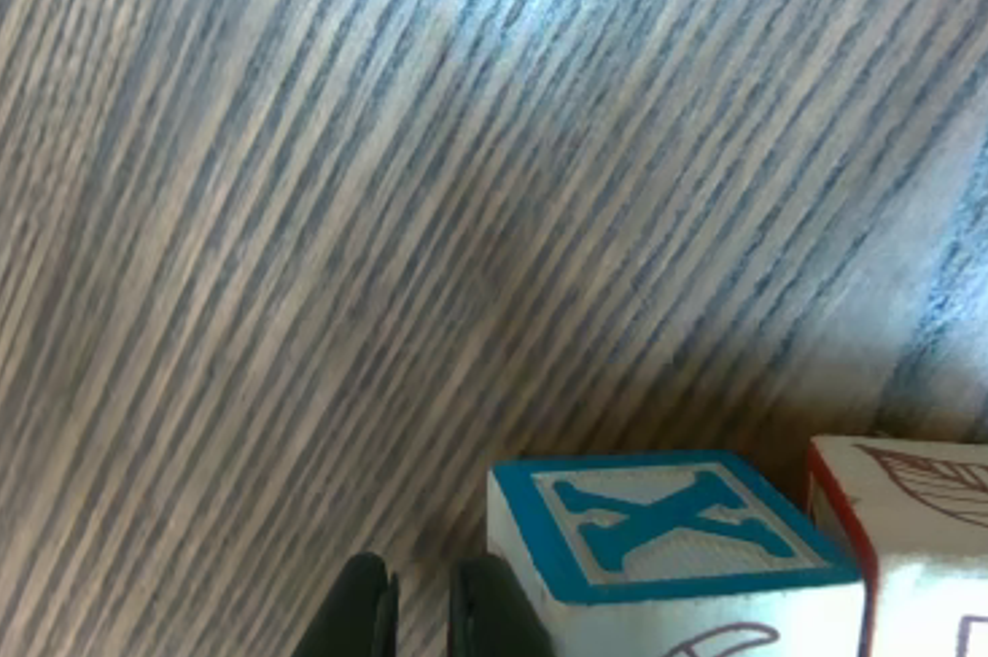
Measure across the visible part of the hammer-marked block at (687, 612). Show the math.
True span: about 2.8 cm
Edge pixels: (539, 612), (862, 612)
Span in the image = 862 - 539 = 323 px
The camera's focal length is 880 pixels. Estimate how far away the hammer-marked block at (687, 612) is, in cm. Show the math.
Distance = focal length * true span / span in the image = 880 * 2.8 / 323 = 7.6 cm
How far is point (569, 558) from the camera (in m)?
0.080
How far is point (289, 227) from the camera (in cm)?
11.1
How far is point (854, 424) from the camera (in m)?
0.101
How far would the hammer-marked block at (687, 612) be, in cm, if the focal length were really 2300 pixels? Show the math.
Distance = focal length * true span / span in the image = 2300 * 2.8 / 323 = 19.9 cm
